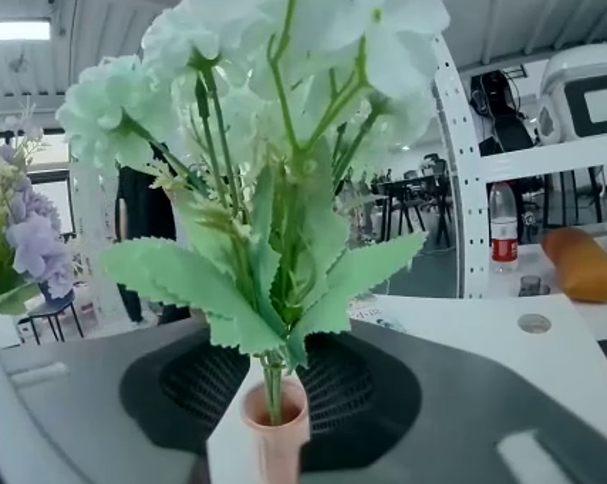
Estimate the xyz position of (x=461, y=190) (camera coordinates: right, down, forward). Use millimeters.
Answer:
(321, -92, 384)

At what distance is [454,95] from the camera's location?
1.081 feet

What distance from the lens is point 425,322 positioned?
357mm

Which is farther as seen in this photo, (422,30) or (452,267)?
(452,267)

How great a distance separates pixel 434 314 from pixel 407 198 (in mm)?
2423

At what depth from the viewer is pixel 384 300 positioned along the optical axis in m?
0.457

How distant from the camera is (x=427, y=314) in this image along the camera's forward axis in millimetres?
380

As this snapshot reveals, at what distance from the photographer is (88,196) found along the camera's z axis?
1.677 m

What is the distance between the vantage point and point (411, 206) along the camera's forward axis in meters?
2.487

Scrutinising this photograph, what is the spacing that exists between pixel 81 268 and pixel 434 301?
296.4 cm

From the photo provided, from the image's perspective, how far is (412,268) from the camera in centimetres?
172.1

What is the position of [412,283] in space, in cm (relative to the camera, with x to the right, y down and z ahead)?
(78.9, 31.0, 151.2)

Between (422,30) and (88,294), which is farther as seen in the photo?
(88,294)

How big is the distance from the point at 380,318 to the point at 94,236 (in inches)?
109.59

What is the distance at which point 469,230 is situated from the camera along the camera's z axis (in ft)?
1.286

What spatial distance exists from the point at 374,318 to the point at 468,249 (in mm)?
242
